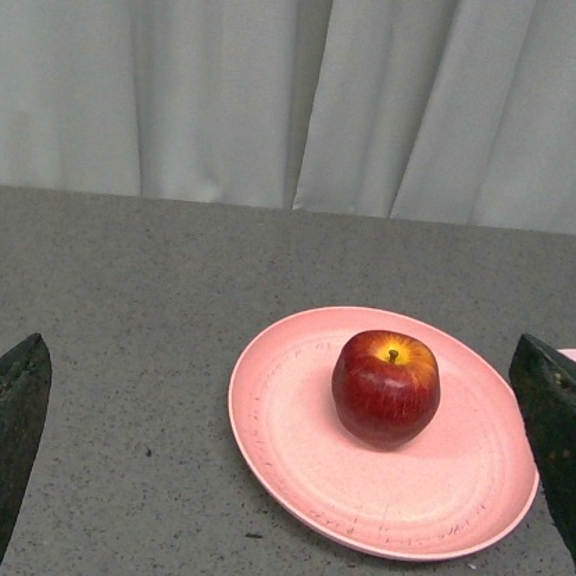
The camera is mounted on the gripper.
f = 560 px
The approach depth from the fingertips to the apple is about 8 inches.
The plate seen at (439, 498) sits 14 inches from the gripper's fingertips.
In the tool frame, the up-or-down offset from the tool line to the apple is 8 inches down.
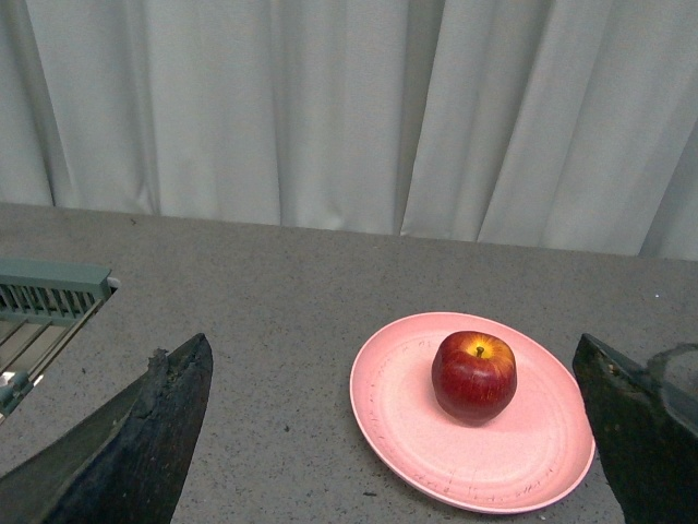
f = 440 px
The approach depth from the fingertips to the apple is about 8 inches.
The plate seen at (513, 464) sits 14 inches from the gripper's fingertips.
In the tool frame, the up-or-down offset from the tool line to the apple is 8 inches down.
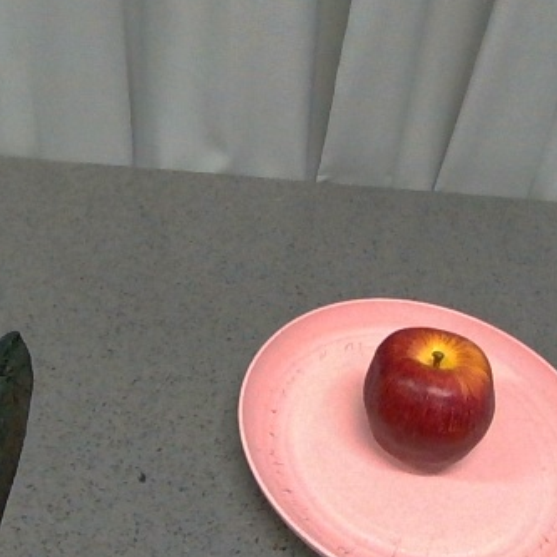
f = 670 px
The approach depth from the fingertips to the plate seen at (492, 531) is about 7 inches.
The apple sits 12 inches from the gripper's fingertips.
In the tool frame, the up-or-down offset from the tool line to the plate seen at (492, 531) is 11 inches down.
